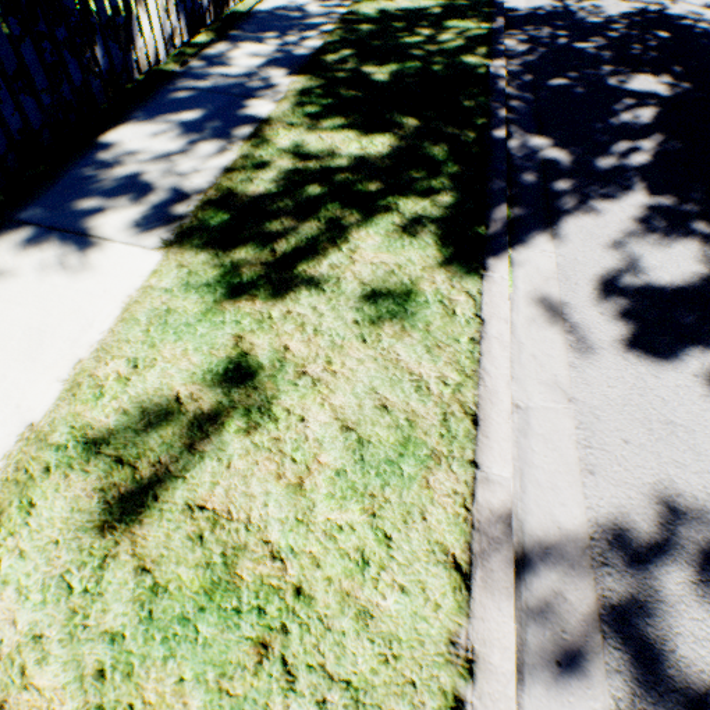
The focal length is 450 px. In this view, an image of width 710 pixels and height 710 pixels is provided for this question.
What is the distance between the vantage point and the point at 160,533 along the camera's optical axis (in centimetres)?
170

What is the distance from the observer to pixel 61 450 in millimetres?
1865

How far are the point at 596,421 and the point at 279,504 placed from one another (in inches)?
65.2

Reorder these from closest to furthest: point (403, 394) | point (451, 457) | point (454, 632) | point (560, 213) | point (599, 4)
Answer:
point (454, 632) → point (451, 457) → point (403, 394) → point (560, 213) → point (599, 4)

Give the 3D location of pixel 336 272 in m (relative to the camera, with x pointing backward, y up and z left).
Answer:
(-2.70, 0.51, 0.12)

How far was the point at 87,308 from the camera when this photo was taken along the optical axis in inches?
93.0

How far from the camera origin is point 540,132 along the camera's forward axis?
14.2 ft

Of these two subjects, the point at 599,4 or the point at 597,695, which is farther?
the point at 599,4

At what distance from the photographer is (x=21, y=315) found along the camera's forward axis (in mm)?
2293

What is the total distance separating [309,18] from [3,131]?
4.20m

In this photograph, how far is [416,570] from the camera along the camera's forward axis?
1.72 meters

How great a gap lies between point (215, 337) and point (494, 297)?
1.63 m

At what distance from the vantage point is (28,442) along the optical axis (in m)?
1.87

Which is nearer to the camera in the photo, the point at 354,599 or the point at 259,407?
the point at 354,599

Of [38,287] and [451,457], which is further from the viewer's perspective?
[38,287]

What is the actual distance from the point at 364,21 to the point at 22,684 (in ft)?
22.7

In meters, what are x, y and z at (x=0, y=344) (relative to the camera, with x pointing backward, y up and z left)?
(-2.17, 0.05, 1.79)

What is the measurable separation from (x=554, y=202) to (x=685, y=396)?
1812 millimetres

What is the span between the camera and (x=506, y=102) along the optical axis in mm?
4708

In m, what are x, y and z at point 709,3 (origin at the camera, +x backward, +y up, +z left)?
(-7.80, 6.06, -6.08)

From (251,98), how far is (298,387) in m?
3.27

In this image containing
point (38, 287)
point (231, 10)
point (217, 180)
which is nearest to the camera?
point (38, 287)

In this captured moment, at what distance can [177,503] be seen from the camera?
70.1 inches
